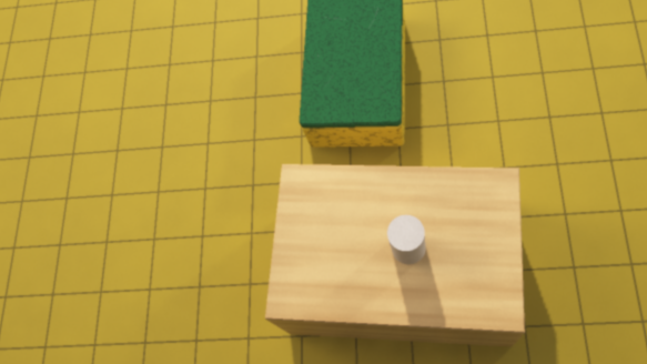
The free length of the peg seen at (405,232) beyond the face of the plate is 2.8 cm.
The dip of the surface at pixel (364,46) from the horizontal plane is 0°.
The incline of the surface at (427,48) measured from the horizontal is 0°.
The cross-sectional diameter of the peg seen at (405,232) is 1.7 cm.
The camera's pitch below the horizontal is 68°.
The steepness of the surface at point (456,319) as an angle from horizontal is 0°.
